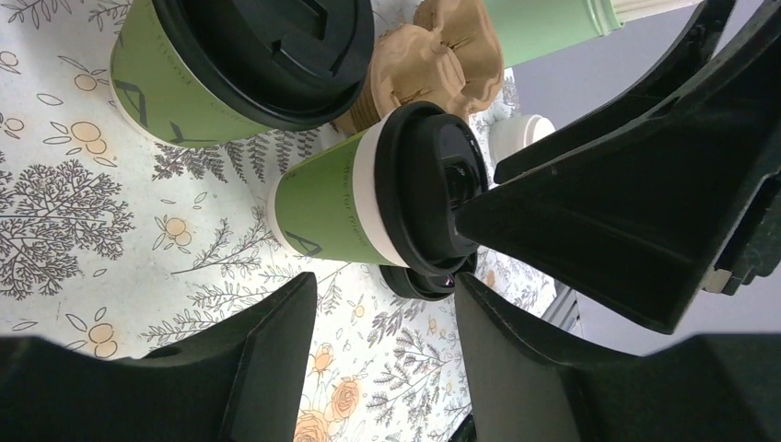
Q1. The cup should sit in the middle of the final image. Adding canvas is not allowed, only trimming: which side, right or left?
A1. right

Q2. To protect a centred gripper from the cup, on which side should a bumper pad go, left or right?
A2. left

